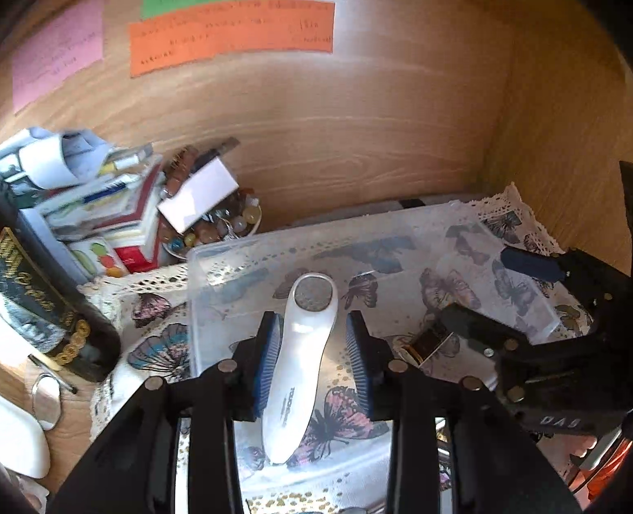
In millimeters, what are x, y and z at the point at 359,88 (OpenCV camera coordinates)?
(50, -191, 236)

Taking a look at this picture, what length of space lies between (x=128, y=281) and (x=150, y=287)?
0.89 inches

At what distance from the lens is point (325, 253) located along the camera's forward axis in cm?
26.4

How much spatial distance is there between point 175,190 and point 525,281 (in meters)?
0.407

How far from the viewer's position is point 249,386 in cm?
7.3

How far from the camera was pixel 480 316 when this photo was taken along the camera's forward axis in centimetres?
11.0

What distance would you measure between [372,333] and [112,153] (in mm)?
303

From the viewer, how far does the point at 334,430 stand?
5.74 inches

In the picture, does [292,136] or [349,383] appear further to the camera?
[292,136]

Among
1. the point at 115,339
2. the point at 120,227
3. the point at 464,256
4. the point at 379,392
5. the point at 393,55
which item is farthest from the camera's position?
the point at 464,256

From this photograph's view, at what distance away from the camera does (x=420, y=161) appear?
33.6 cm

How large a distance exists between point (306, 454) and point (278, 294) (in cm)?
14.1

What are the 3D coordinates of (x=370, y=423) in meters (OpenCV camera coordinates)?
(0.039, 0.121, 0.149)

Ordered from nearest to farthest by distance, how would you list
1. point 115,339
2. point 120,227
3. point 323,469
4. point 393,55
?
point 323,469 → point 120,227 → point 115,339 → point 393,55

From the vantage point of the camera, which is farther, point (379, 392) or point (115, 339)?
point (115, 339)

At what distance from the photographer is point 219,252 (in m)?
0.172

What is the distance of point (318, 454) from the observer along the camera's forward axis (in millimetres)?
133

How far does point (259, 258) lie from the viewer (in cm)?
24.0

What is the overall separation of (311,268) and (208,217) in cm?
11.3

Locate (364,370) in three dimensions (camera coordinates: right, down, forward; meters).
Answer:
(0.016, 0.039, 0.078)

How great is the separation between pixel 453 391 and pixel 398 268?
0.199m

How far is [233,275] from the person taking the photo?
0.225m

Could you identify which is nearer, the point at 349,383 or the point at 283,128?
the point at 349,383
